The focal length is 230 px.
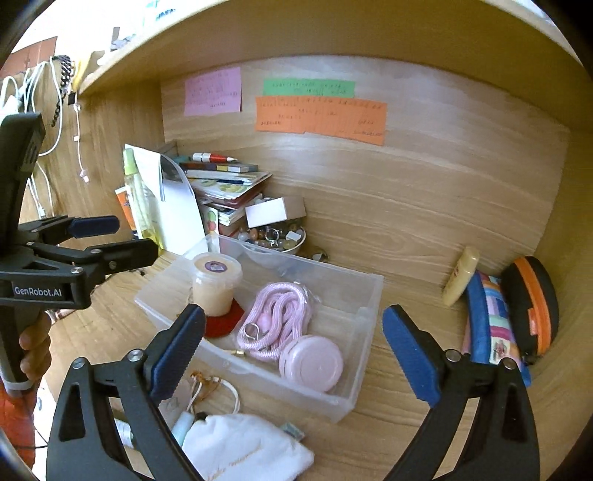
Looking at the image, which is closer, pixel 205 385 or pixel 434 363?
pixel 434 363

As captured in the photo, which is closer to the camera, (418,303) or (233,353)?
(233,353)

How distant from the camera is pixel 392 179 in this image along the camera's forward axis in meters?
0.304

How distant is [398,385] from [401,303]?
13.8 centimetres

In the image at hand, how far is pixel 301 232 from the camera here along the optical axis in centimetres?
37.3

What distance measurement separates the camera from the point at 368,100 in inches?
10.14

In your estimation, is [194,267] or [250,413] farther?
[194,267]

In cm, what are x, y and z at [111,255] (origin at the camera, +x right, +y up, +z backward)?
(-10.5, -0.5, -10.2)

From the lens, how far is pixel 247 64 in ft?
0.941

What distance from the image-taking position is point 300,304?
286 millimetres

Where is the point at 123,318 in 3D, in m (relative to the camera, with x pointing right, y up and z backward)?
(-0.263, -0.113, -0.272)

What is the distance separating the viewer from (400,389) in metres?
0.207

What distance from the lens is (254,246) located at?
12.19 inches

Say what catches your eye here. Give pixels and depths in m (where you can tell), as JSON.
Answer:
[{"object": "white cloth pouch", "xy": [245, 447]}, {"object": "coiled pink cord", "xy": [274, 315]}, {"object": "round pink case", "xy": [311, 363], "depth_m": 0.192}, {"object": "wooden desk", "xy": [407, 259], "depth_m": 0.353}]

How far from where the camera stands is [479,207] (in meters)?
0.255

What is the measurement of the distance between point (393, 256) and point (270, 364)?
260 mm

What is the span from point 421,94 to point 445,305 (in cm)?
32.4

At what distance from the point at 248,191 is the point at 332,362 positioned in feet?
0.884
